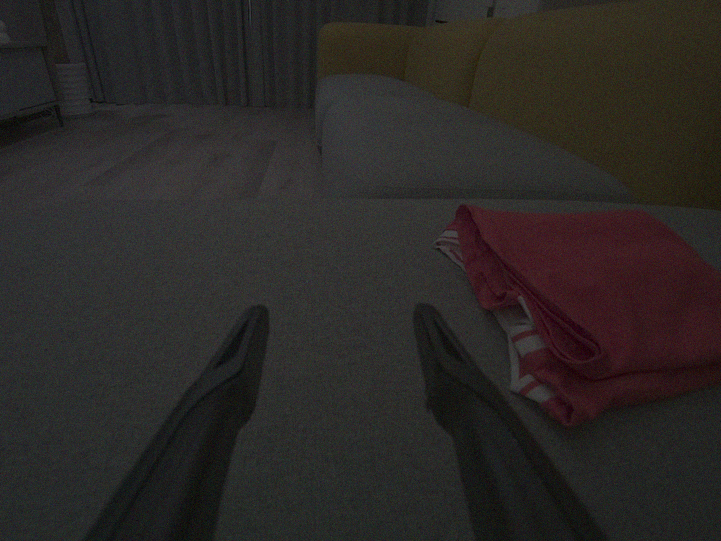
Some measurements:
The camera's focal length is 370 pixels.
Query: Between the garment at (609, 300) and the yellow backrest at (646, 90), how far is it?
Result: 763 millimetres
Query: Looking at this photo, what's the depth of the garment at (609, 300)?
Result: 216 millimetres
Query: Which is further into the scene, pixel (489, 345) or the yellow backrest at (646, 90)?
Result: the yellow backrest at (646, 90)
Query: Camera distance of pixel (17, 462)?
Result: 142 millimetres
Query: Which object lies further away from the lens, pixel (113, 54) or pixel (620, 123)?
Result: pixel (113, 54)
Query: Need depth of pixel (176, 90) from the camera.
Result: 3178 millimetres
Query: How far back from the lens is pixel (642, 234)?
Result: 266 millimetres
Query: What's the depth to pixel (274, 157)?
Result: 1930 millimetres
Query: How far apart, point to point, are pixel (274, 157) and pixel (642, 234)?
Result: 1875 millimetres
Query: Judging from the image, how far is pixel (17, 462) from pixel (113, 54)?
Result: 3923 millimetres
